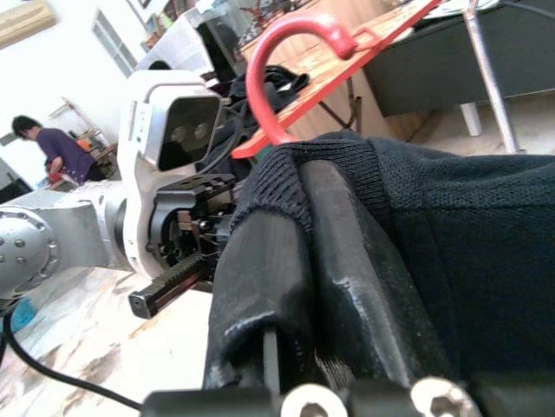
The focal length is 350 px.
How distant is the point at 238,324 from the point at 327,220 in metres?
0.025

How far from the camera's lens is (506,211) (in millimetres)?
83

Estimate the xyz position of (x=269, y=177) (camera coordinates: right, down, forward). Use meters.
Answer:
(-0.002, -0.006, 0.077)

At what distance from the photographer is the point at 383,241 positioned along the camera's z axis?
0.212 ft

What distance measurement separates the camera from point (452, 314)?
0.093 metres

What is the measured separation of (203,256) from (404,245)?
10.9 cm

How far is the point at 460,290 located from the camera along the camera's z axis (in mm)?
91

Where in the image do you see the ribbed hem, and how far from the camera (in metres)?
(296, 178), 0.078 metres

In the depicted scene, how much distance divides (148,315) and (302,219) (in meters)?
0.103

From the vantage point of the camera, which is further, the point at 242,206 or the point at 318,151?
the point at 318,151

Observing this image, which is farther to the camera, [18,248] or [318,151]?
[18,248]

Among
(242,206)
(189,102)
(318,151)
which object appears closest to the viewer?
(242,206)

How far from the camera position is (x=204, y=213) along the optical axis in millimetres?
180

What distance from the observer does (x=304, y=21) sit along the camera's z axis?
0.328ft

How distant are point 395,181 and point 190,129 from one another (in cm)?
12.3

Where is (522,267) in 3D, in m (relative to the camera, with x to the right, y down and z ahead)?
(0.060, 0.016, 0.085)

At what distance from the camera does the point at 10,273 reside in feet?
0.695

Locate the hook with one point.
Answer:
[257, 73]

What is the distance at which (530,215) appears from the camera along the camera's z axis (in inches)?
3.20
